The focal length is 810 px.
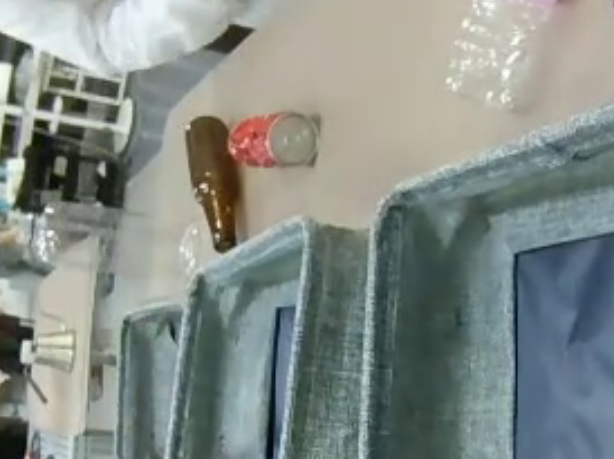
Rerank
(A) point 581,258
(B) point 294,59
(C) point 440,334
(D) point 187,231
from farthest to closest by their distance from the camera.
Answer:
(D) point 187,231, (B) point 294,59, (C) point 440,334, (A) point 581,258

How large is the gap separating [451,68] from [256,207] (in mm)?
353

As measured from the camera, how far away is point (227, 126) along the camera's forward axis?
0.997 meters

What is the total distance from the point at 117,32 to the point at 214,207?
0.241m

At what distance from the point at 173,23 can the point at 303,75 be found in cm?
17.4

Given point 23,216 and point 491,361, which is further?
point 23,216

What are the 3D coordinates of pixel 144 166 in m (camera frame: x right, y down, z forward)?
(-1.027, -0.402, 5.062)

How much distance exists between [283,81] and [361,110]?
0.619ft

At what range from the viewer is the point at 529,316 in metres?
0.453

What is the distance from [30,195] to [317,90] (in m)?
4.502

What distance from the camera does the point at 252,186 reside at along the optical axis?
894mm

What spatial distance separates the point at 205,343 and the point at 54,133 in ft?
15.100

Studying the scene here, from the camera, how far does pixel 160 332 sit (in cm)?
104.9

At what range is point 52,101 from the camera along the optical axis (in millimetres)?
5039

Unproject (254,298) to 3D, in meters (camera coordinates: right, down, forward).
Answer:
(-0.051, 0.067, 0.781)

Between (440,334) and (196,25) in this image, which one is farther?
(196,25)

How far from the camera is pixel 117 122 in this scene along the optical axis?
5234mm

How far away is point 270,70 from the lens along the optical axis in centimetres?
90.8

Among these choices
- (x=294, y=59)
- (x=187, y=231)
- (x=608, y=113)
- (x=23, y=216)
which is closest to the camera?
(x=608, y=113)

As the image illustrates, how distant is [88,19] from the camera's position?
0.919 m

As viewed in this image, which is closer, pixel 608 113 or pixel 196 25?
pixel 608 113

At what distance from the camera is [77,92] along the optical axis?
5.100m

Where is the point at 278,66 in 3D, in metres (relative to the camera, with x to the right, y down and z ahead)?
(-0.032, -0.180, 0.883)
